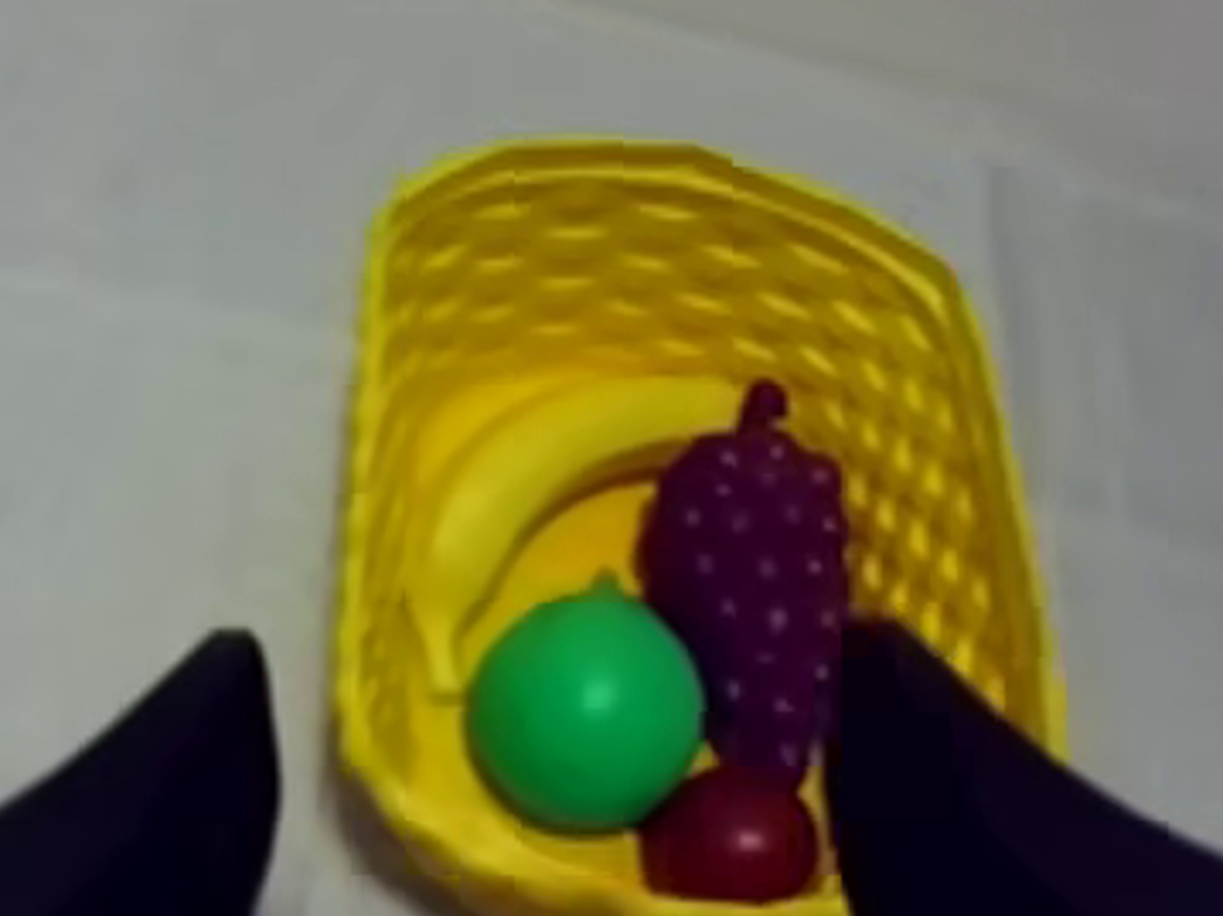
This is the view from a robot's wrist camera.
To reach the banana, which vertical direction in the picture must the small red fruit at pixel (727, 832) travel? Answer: Up
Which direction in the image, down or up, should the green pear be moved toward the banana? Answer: Up
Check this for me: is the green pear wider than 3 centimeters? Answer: Yes
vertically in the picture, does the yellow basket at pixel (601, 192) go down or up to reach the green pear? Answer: Down
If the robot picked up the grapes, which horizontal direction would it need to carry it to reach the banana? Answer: Left
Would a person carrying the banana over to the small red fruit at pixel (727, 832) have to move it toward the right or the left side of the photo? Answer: Right
